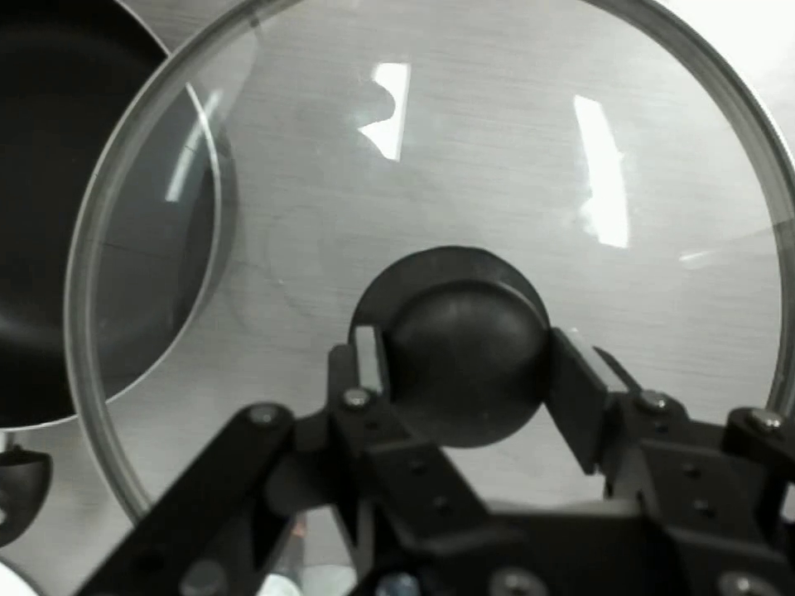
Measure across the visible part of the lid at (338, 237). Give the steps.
True size ≈ 23.7 cm
Edge pixels: (68, 278), (794, 168)
Apparent size = √((794 − 68)² + (278 − 168)²) = 734 px
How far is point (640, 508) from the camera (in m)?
0.095
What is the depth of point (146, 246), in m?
0.226
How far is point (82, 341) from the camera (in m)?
0.212
